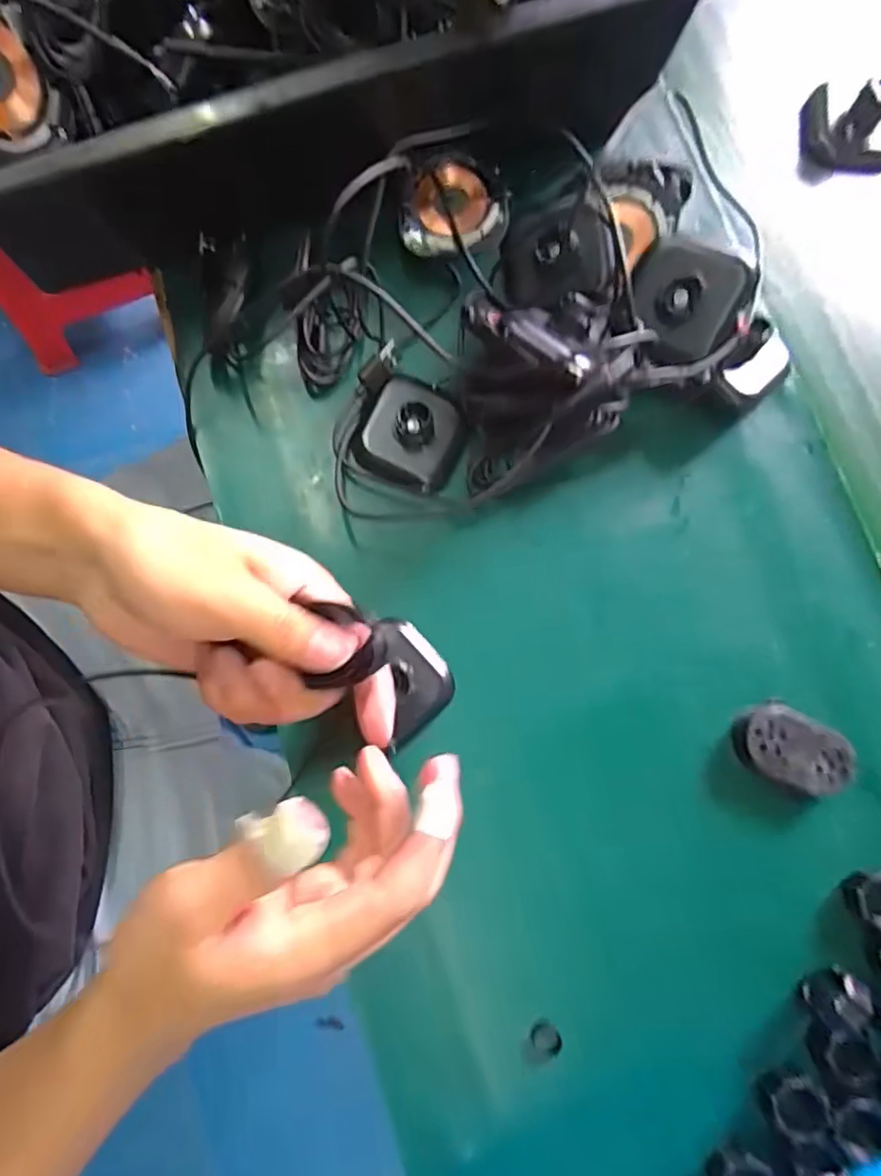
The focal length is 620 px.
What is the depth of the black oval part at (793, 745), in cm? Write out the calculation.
Edges: (733, 723), (852, 781)
Real size ≈ 6.7 cm
Size in the image = √((852 - 733)² + (781 - 723)²) = 132 px
Depth = focal length · real size / size in the image = 620 · 6.7 / 132 = 31.5 cm
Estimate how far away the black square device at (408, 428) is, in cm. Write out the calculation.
Edges: (360, 411), (461, 454)
Real size ≈ 6.1 cm
Size in the image = √((461 - 360)² + (454 - 411)²) = 110 px
Depth = focal length · real size / size in the image = 620 · 6.1 / 110 = 34.4 cm
